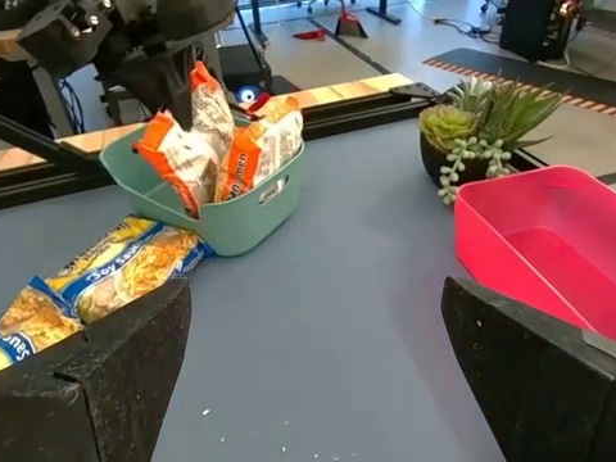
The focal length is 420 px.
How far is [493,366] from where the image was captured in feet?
0.290

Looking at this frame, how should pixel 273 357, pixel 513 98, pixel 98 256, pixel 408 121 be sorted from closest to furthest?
pixel 273 357 < pixel 98 256 < pixel 513 98 < pixel 408 121

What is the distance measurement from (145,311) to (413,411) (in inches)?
10.05

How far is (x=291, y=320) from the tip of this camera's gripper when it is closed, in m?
0.252

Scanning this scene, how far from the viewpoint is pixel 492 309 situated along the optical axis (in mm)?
88

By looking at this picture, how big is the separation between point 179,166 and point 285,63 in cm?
320.2

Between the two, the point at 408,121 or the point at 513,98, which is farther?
the point at 408,121

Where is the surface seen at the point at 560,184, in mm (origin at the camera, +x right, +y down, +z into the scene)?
(234, -44, 401)

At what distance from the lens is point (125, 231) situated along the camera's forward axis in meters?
0.412

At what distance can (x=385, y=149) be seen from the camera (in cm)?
57.3

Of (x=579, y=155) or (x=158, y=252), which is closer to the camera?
(x=158, y=252)

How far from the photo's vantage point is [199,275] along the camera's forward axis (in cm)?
40.0

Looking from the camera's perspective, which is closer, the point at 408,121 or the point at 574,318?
the point at 574,318

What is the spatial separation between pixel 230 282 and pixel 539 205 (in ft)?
0.997

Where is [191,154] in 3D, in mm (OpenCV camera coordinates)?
(-101, -66, 361)

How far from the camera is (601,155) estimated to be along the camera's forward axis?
2097 millimetres

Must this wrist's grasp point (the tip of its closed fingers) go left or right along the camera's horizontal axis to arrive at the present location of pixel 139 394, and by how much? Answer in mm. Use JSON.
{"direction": "left", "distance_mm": 36}

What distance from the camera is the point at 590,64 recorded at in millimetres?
2920

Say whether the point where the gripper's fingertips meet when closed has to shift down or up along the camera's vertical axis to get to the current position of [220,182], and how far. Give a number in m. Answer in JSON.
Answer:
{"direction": "up", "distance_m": 0.063}

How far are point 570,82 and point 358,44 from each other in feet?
5.293

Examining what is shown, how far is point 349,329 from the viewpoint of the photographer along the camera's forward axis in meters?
0.345

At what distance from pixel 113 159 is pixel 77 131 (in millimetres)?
1327

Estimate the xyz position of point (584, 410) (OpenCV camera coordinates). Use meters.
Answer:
(0.042, 0.028, 0.066)

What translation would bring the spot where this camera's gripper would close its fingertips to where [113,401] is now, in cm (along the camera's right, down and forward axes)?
(-3.7, 0.9, -4.3)

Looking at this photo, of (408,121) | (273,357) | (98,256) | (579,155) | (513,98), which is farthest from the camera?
(579,155)

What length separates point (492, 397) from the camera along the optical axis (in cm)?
8.9

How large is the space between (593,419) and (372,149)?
0.530 metres
